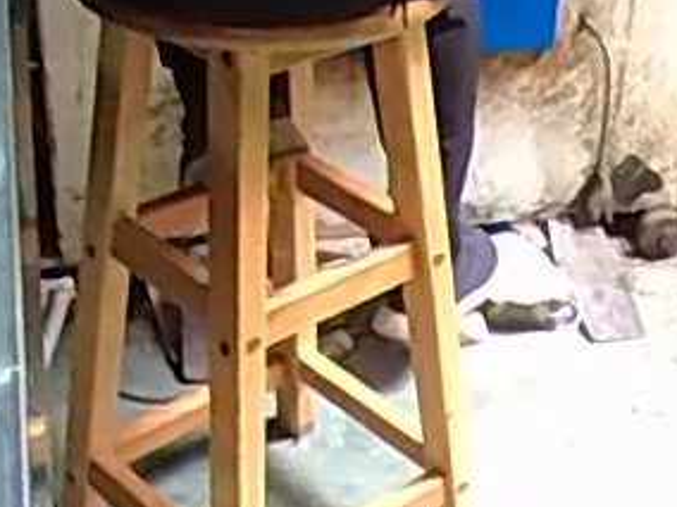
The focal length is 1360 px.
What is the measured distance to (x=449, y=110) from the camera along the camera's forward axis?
145.4 centimetres

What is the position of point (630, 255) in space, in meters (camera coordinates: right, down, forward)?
(0.401, 0.004, 1.842)

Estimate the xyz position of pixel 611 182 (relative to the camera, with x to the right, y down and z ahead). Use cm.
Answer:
(36.9, -9.6, 181.2)

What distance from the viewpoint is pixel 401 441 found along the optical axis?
1332 mm

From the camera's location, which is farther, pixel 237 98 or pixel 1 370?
pixel 237 98

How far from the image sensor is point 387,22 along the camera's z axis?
0.94 m

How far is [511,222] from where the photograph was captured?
5.886ft

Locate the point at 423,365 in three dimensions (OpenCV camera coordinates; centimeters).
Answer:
(8.0, 10.6, 128.8)

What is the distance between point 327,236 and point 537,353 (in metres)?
0.32

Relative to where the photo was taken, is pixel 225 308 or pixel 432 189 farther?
pixel 432 189

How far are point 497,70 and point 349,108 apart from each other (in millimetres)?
191

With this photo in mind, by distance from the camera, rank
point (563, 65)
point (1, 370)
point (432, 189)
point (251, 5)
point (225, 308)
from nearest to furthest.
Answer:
point (1, 370) → point (251, 5) → point (225, 308) → point (432, 189) → point (563, 65)

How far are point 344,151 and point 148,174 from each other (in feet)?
0.81

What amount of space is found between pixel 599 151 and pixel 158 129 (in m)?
0.58

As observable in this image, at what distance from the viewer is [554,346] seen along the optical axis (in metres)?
1.65

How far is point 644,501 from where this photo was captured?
1.45 metres

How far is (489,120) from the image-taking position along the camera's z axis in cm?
169.4

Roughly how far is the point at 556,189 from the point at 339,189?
67.1cm

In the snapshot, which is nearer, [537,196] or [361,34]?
[361,34]

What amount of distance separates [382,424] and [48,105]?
0.55 metres

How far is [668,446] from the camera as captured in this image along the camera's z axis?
1507 mm

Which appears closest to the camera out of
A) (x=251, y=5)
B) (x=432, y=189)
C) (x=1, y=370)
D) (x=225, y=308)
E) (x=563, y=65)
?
(x=1, y=370)

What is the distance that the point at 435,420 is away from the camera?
1.27 metres
